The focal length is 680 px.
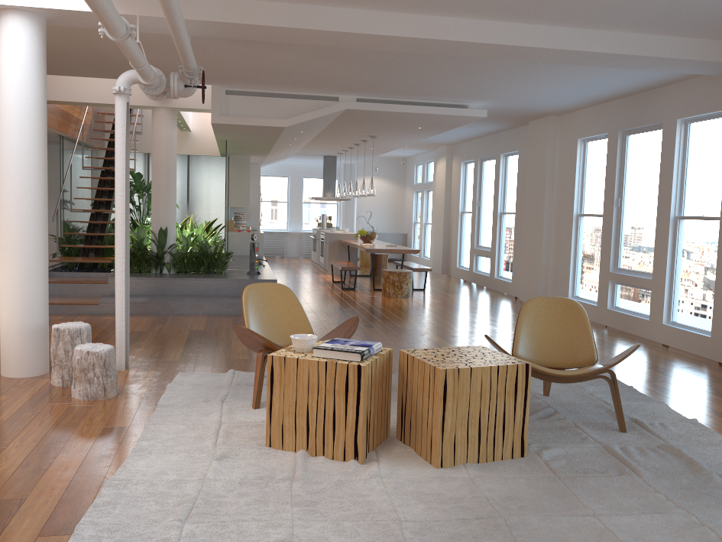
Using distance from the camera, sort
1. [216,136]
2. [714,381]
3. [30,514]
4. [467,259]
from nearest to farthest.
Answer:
[30,514] → [714,381] → [216,136] → [467,259]

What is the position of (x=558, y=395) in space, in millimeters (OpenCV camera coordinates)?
(1439, 906, 4934)

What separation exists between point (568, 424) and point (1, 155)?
4.29 metres

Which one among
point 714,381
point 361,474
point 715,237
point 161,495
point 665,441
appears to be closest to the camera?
point 161,495

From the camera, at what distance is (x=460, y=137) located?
1255cm

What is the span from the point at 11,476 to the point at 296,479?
4.39 ft

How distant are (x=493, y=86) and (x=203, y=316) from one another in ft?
13.9

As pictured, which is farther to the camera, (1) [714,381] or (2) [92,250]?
(2) [92,250]

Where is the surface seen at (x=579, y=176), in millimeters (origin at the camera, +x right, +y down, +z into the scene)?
(2909, -1262, 9029)

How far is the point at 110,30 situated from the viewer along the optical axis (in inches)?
141

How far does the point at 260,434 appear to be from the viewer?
3.87 meters

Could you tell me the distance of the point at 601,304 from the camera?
27.4 feet

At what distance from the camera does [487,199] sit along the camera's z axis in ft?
40.6

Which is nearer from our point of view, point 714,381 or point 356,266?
point 714,381

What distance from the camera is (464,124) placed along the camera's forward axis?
9335 mm

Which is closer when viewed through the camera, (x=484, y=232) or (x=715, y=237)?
(x=715, y=237)

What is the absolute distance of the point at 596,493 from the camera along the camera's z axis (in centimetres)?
320

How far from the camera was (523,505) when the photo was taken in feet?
9.96

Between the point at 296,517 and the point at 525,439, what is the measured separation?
55.6 inches

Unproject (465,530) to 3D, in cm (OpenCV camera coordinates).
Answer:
(43, 106, 279)

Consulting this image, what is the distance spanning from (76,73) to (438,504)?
257 inches

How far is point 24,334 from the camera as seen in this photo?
4930 mm

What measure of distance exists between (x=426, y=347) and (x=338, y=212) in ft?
40.0
